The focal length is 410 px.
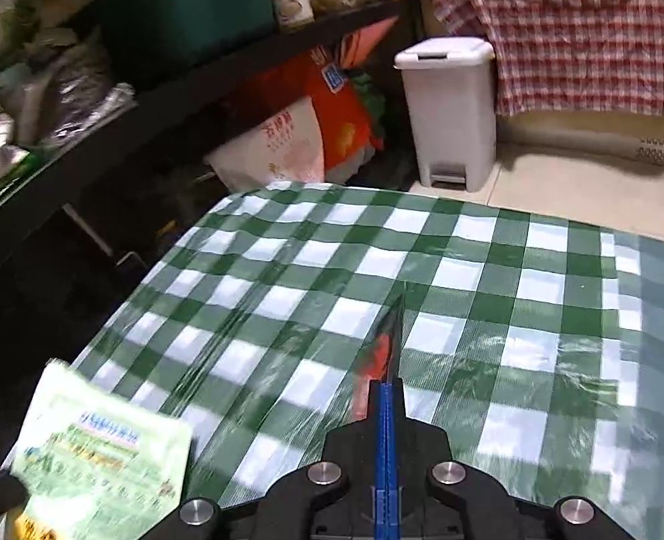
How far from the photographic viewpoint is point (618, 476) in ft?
0.474

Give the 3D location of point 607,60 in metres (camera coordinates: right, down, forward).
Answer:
(0.627, -0.514, 0.711)

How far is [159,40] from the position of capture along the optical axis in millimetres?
404

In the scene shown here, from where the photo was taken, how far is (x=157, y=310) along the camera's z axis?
1.129 ft

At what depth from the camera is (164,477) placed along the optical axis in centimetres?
20.0

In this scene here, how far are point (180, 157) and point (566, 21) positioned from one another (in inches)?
34.55

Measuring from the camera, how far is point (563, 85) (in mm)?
811

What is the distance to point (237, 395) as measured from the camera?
0.251m

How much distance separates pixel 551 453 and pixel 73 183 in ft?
1.325

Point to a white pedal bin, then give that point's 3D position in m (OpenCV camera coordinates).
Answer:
(449, 110), at (0.248, -0.355, 0.829)

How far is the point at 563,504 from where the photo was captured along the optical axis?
0.059 metres

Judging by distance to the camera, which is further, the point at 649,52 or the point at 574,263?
the point at 649,52

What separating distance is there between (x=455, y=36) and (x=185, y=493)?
3.494 feet

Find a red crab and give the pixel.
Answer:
(385, 350)

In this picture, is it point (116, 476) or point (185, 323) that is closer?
point (116, 476)

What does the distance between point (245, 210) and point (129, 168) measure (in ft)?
0.761

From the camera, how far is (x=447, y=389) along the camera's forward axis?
0.712ft

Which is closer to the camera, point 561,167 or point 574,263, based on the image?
point 574,263

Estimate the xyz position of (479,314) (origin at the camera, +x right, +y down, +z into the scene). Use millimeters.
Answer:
(95, 29, 252)
